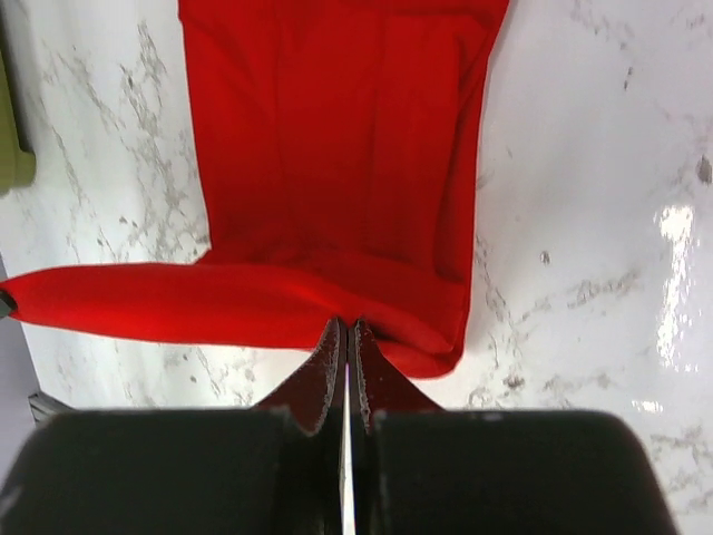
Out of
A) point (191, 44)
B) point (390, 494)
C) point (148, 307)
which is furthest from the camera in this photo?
point (191, 44)

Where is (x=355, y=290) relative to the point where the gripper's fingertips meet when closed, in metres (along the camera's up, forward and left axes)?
(0.007, 0.130, -0.003)

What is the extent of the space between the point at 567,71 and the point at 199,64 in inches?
9.97

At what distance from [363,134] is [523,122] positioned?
0.09m

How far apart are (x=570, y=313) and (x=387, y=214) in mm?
122

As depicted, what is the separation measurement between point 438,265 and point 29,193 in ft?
1.81

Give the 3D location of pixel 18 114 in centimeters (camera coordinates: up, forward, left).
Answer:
(18.2, 50.8, 39.6)

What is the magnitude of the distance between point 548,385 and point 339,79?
22.7cm

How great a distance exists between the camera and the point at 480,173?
251 millimetres

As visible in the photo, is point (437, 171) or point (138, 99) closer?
point (437, 171)

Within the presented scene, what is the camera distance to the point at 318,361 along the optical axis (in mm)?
105

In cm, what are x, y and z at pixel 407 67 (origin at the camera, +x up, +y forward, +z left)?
(11.3, 24.3, -3.0)

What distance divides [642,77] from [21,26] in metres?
0.57

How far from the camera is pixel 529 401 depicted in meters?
0.27

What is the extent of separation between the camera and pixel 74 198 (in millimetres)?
496

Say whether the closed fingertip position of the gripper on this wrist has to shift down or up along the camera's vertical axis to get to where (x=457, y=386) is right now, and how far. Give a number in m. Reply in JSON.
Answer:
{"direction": "down", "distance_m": 0.060}

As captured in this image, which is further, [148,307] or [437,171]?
[437,171]

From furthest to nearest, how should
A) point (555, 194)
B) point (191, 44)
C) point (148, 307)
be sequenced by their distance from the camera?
1. point (191, 44)
2. point (555, 194)
3. point (148, 307)

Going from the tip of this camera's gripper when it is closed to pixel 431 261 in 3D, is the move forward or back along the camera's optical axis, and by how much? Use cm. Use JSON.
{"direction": "forward", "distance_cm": 12.0}

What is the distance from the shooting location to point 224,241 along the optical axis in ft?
1.15

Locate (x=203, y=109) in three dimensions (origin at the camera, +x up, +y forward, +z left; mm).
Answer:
(122, 333, 116)

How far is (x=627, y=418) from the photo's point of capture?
245 millimetres

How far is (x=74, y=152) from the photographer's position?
1.539 ft

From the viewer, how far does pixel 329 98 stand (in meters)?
0.28

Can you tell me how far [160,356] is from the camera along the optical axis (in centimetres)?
48.9

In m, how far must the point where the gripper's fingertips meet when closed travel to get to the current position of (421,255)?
0.13
